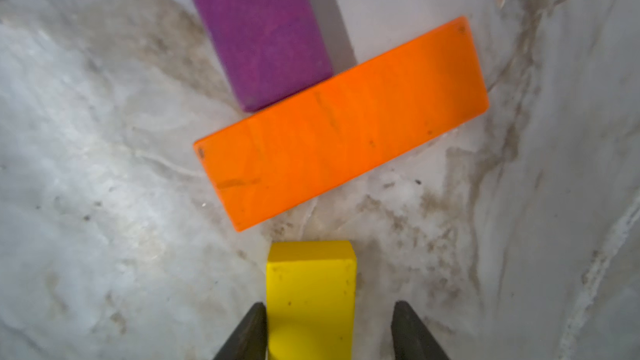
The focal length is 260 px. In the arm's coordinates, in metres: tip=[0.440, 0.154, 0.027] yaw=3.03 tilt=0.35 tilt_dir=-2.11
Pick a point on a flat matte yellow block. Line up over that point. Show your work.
Flat matte yellow block: at (310, 299)
Spot straight below the gripper: (332, 316)
Offset right in the picture: about -0.008 m
Offset up in the picture: about 0.012 m
Picture right, in the arm's axes = (cos(yaw), sin(yaw)) = (cos(3.03), sin(3.03)) = (-0.994, 0.111)
Picture up, in the arm's axes = (-sin(yaw), cos(yaw)) = (-0.111, -0.994)
Move = offset right * picture right + offset up * picture up = -0.008 * (-0.994, 0.111) + 0.012 * (-0.111, -0.994) = (0.007, -0.013) m
New position = tip + move = (0.440, 0.154) + (0.007, -0.013) = (0.447, 0.141) m
Length of the move = sqrt(0.007^2 + (-0.013)^2) = 0.015 m
Lined up to begin with (within 0.02 m)? 0.015 < 0.02, so yes
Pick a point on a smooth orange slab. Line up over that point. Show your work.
Smooth orange slab: at (340, 123)
Spot straight below the gripper: (332, 316)
Offset right in the picture: about 0.001 m
Offset up in the picture: about 0.064 m
Picture right, in the arm's axes = (cos(yaw), sin(yaw)) = (cos(3.03), sin(3.03)) = (-0.994, 0.111)
Picture up, in the arm's axes = (-sin(yaw), cos(yaw)) = (-0.111, -0.994)
Move = offset right * picture right + offset up * picture up = 0.001 * (-0.994, 0.111) + 0.064 * (-0.111, -0.994) = (-0.008, -0.064) m
New position = tip + move = (0.440, 0.154) + (-0.008, -0.064) = (0.432, 0.090) m
Length of the move = sqrt((-0.008)^2 + (-0.064)^2) = 0.064 m
Lined up to begin with (within 0.02 m)? 0.064 >= 0.02, so no
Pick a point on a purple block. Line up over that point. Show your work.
Purple block: at (255, 19)
Spot straight below the gripper: (332, 316)
Offset right in the picture: about -0.023 m
Offset up in the picture: about 0.091 m
Picture right, in the arm's axes = (cos(yaw), sin(yaw)) = (cos(3.03), sin(3.03)) = (-0.994, 0.111)
Picture up, in the arm's axes = (-sin(yaw), cos(yaw)) = (-0.111, -0.994)
Move = offset right * picture right + offset up * picture up = -0.023 * (-0.994, 0.111) + 0.091 * (-0.111, -0.994) = (0.013, -0.093) m
New position = tip + move = (0.440, 0.154) + (0.013, -0.093) = (0.453, 0.061) m
Length of the move = sqrt(0.013^2 + (-0.093)^2) = 0.094 m
Lined up to begin with (within 0.02 m)? 0.094 >= 0.02, so no
